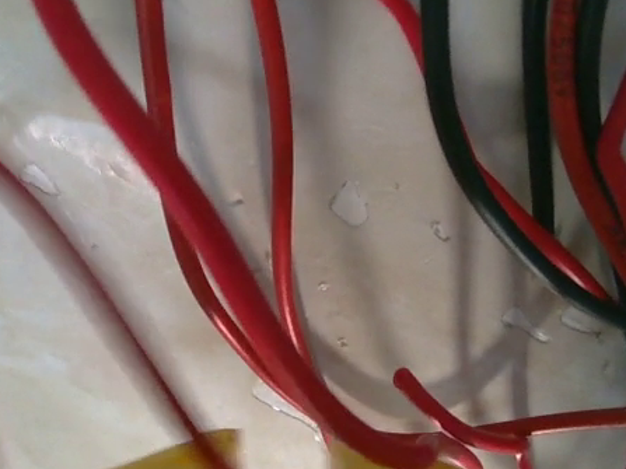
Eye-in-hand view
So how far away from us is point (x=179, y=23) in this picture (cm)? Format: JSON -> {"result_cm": 8.4}
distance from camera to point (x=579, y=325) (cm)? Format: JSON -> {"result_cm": 10.3}
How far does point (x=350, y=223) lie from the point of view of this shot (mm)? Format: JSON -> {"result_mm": 96}
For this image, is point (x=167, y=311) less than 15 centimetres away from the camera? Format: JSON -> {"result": true}
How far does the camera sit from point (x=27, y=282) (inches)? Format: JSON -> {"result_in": 4.1}
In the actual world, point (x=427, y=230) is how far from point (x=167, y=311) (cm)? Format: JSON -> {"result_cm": 5.1}
